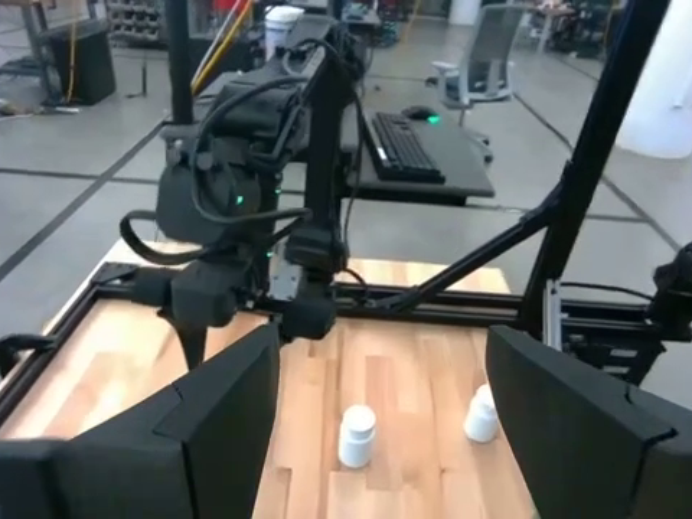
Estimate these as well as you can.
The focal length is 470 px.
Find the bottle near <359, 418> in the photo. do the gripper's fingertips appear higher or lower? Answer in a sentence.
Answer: In the photo, the gripper's fingertips appear higher than the bottle near <359, 418>.
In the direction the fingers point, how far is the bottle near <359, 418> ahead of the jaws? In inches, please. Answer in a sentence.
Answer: Ignoring sideways offset, the bottle near <359, 418> is ahead of the fingertips along the approach axis by 13.4 inches.
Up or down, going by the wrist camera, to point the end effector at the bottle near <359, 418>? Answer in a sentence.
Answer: To aim directly at the bottle near <359, 418>, the end effector must shift, in its own camera frame, down.
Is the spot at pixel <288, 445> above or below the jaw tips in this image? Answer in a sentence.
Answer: In the image, the spot at pixel <288, 445> is below the jaw tips.
